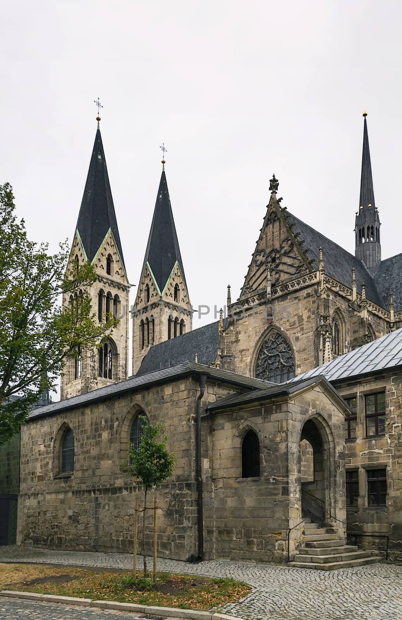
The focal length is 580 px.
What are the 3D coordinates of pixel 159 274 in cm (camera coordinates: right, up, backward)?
(-506, 437, -7162)

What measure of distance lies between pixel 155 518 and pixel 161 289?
196 ft

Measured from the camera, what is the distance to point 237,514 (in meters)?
14.8

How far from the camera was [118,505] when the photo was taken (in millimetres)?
18094

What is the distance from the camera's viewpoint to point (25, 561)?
17.2m

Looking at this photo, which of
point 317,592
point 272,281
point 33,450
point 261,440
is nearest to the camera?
point 317,592

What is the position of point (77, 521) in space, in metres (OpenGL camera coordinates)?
(-4.24, -7.25, -19.92)

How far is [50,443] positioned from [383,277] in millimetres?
27936

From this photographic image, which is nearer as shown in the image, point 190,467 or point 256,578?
point 256,578

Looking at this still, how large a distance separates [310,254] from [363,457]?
2029 centimetres

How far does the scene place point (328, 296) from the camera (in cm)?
3116

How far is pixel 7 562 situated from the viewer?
1702 centimetres

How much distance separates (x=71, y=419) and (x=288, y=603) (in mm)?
14044

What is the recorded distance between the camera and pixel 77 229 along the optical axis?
67.2 meters

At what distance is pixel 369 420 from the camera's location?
1683 centimetres

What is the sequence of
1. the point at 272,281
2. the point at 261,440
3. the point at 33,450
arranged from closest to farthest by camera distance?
the point at 261,440
the point at 33,450
the point at 272,281

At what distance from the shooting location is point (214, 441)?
52.9ft

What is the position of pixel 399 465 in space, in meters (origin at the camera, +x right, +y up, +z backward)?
(5.35, -4.19, -15.70)

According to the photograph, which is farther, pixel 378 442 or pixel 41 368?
pixel 41 368

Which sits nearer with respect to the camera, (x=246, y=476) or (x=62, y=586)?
(x=62, y=586)

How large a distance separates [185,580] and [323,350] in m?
19.8

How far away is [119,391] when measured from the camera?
737 inches

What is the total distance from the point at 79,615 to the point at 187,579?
2891mm
